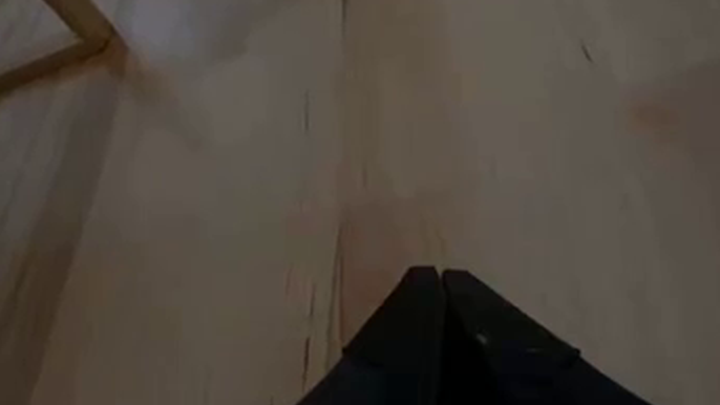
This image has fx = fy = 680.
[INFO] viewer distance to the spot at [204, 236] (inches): 9
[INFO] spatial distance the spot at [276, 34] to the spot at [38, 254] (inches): 5
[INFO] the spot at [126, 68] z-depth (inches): 13
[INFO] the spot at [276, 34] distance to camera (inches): 12
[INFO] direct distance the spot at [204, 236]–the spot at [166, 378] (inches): 2
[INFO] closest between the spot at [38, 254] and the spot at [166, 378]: spot at [166, 378]
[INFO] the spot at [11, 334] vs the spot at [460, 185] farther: spot at [11, 334]
